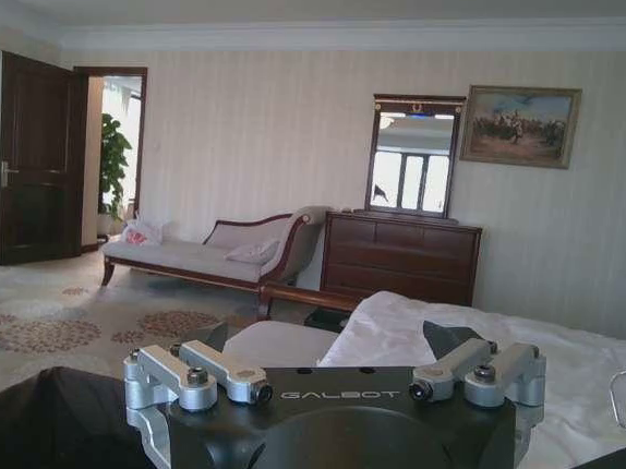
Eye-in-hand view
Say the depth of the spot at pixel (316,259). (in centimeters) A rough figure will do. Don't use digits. Three hundred ninety-one centimetres
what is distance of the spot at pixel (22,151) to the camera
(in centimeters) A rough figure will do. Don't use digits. Four hundred two centimetres
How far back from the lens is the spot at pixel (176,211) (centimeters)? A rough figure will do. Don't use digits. Four hundred thirty-one centimetres
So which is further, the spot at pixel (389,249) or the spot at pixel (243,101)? The spot at pixel (243,101)
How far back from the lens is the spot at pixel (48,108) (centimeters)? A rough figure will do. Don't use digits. Four hundred twenty centimetres
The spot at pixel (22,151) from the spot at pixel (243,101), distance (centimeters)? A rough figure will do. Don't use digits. Two hundred eighteen centimetres
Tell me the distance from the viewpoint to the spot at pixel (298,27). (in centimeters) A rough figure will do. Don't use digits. Three hundred eighty-three centimetres
